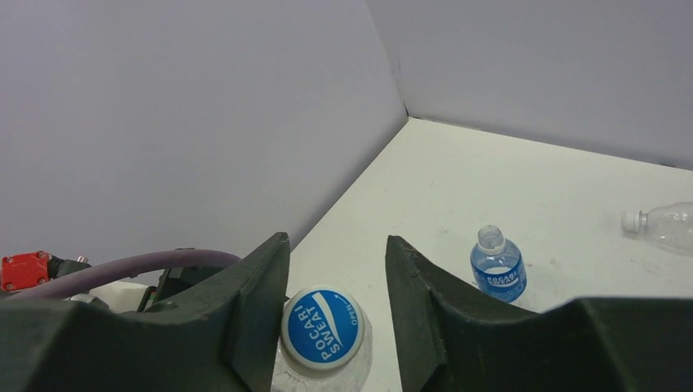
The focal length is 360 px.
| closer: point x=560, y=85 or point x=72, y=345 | Point x=72, y=345. |
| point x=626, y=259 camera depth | 53.3 cm. |
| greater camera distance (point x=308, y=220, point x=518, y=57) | Point x=308, y=220. |
